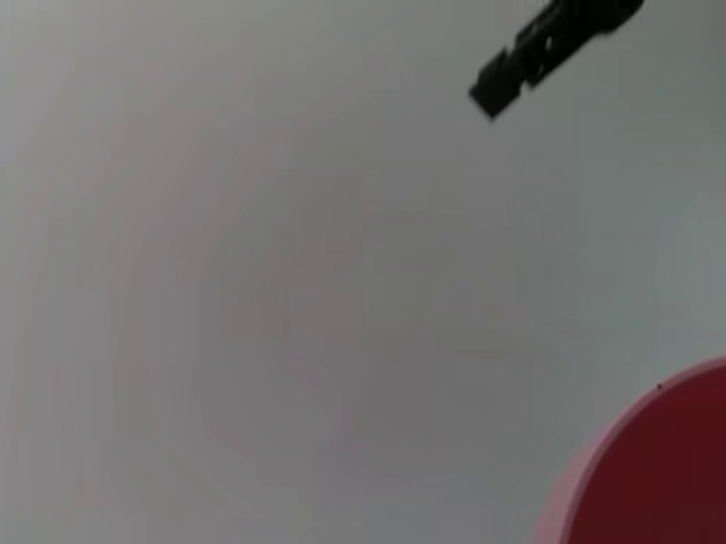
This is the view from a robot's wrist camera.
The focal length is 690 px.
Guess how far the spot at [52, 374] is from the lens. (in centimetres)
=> about 40.3 centimetres
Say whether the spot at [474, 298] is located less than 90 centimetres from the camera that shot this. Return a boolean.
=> true
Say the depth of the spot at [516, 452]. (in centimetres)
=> about 44.4 centimetres
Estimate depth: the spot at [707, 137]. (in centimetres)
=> about 58.7 centimetres
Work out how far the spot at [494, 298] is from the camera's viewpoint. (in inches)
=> about 19.0 inches
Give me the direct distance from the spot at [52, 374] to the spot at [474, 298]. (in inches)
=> about 10.7 inches
